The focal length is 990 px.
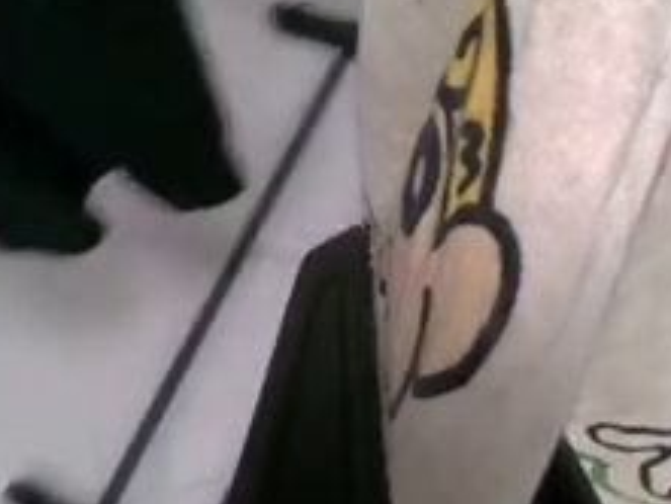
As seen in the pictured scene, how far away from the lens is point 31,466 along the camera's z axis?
4.064ft

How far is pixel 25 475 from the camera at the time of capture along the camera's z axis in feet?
4.058

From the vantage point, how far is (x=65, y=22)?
69.4 cm

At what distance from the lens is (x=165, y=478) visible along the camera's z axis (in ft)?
3.949

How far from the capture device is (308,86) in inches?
54.25

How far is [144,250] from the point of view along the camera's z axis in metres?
1.326

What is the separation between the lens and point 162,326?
1.282 metres

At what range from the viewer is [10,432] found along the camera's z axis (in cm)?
126.1
